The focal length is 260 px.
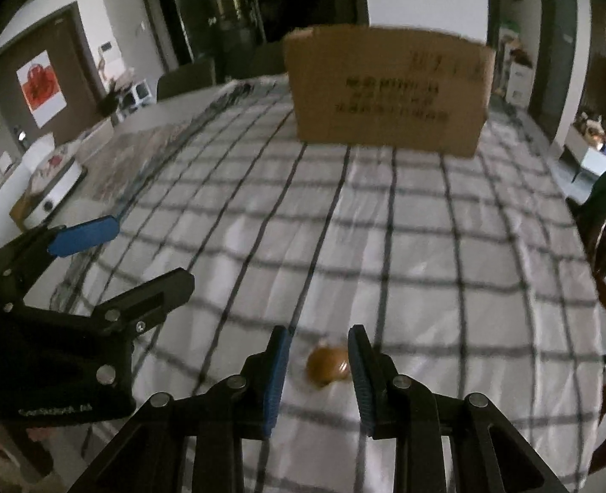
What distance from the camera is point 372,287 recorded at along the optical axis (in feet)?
0.607

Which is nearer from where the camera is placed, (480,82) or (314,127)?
(480,82)

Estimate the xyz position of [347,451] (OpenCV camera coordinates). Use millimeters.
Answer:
(24, 117, 115)

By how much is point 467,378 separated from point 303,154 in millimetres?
295

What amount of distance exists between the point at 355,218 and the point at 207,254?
141 mm

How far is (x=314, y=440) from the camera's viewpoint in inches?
4.86

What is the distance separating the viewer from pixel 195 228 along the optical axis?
26.4 centimetres

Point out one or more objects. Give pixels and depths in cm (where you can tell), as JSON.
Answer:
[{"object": "small round brown wrapped snack", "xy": [328, 366]}, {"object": "checked tablecloth", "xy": [399, 246], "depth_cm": 20.5}, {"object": "white appliance", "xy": [55, 181]}]

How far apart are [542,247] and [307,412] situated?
9.85 inches

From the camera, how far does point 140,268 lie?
24.3cm

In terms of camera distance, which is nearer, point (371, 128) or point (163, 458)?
point (163, 458)

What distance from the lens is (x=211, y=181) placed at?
12.40 inches

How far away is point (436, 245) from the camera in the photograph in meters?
0.198

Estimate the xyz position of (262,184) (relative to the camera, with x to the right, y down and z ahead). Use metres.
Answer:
(-0.046, -0.070, 0.289)

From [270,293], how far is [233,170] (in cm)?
19.7

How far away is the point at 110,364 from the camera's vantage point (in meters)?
0.063

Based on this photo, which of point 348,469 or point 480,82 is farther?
point 480,82

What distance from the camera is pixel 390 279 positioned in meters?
0.186
